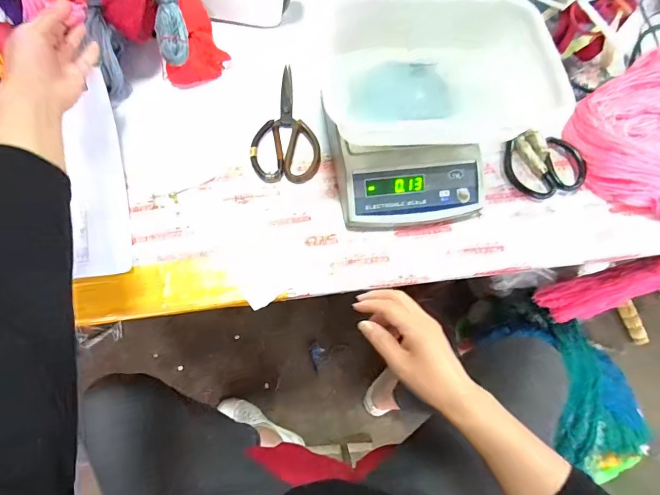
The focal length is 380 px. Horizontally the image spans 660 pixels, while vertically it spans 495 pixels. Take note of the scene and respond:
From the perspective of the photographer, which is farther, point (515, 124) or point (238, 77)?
point (238, 77)

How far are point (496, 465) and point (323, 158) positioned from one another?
0.413m

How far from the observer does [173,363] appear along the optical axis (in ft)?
3.358

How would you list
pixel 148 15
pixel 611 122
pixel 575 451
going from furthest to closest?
pixel 575 451 → pixel 611 122 → pixel 148 15

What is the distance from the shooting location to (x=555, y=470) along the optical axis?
1.171 feet

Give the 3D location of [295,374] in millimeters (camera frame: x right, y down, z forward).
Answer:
(-100, 352, 1053)

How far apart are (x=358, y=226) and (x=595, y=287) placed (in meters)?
0.502

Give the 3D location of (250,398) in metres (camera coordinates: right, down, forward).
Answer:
(-0.221, 0.413, 1.027)

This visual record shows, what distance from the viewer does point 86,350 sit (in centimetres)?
98.5

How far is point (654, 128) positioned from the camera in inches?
24.52

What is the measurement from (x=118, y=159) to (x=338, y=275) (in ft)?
1.127

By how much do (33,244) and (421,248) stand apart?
433mm

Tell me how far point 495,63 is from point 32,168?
0.552m

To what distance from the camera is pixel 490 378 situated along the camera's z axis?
2.669ft

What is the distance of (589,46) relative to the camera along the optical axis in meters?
0.663

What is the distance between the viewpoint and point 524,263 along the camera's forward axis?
54.4 cm

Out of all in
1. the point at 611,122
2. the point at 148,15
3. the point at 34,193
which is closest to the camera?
the point at 34,193

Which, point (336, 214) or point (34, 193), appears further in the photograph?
point (336, 214)

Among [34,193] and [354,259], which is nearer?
[34,193]

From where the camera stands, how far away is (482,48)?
1.766 feet

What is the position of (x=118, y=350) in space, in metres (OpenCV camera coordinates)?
(-0.598, 0.290, 1.018)

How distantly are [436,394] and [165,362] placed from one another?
0.872 m

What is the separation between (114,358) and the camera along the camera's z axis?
1.007 metres
